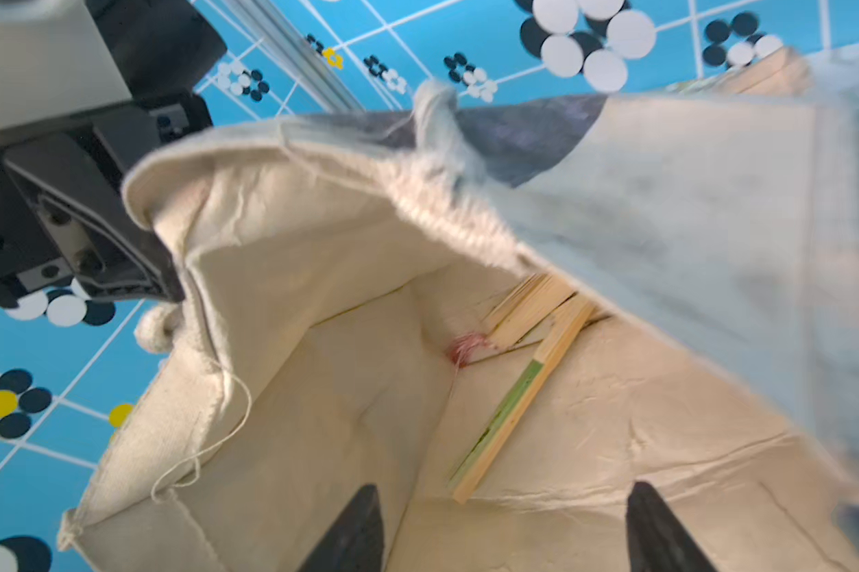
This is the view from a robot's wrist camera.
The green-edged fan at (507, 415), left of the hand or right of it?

Right.

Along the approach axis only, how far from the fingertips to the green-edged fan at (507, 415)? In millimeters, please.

216 millimeters.

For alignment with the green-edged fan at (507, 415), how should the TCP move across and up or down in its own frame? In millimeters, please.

Right: 15 millimeters / down: 192 millimeters.

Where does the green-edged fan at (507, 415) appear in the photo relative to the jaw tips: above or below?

Above.

